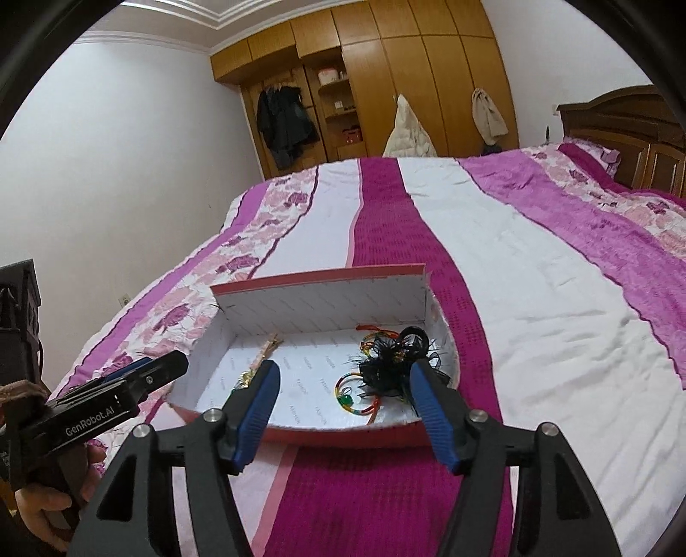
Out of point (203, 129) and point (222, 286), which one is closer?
point (222, 286)

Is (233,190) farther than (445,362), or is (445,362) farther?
(233,190)

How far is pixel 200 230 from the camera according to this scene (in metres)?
1.993

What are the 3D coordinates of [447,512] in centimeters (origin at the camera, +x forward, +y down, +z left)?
(12.7, 15.0, -7.3)

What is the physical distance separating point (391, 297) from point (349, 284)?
1.93 inches

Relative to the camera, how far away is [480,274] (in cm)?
35.8

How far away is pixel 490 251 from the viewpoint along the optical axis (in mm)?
412

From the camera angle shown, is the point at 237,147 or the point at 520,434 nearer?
the point at 520,434

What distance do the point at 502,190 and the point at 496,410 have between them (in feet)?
2.904

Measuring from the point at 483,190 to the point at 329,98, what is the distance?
2.503 meters

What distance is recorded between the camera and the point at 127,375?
4.37 inches

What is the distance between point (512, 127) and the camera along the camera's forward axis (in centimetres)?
177.0

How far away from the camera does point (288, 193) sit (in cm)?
109.1

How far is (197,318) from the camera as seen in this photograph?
410 mm

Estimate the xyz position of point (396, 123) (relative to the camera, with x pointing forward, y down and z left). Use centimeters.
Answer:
(196.4, -157.7, -48.4)

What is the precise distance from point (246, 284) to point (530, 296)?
0.370m

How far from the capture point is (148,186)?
1410 mm
